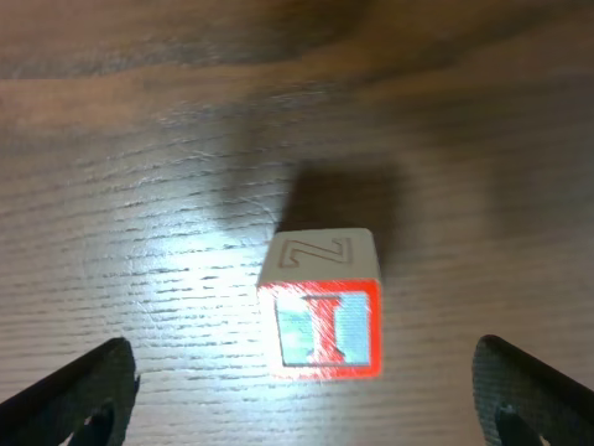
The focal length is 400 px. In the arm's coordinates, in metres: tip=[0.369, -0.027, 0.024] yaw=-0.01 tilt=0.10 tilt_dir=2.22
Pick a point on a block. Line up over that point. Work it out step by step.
Block: at (319, 284)
Spot straight below the gripper: (299, 351)
Offset right in the image ≈ 0.005 m
Offset up in the image ≈ 0.019 m
Image right, in the arm's axes = (cos(yaw), sin(yaw)) = (cos(-0.01), sin(-0.01)) = (1.000, -0.010)
Image up, in the arm's axes = (-sin(yaw), cos(yaw)) = (0.010, 1.000)
Move = offset right × image right + offset up × image up = 0.005 × (1.000, -0.010) + 0.019 × (0.010, 1.000) = (0.005, 0.019) m
Target = tip + move = (0.369, -0.027) + (0.005, 0.019) = (0.374, -0.008) m
Length of the move = √(0.005² + 0.019²) = 0.01965 m
Lined up before the move (within 0.02 m)? 0.01965 < 0.02, so yes
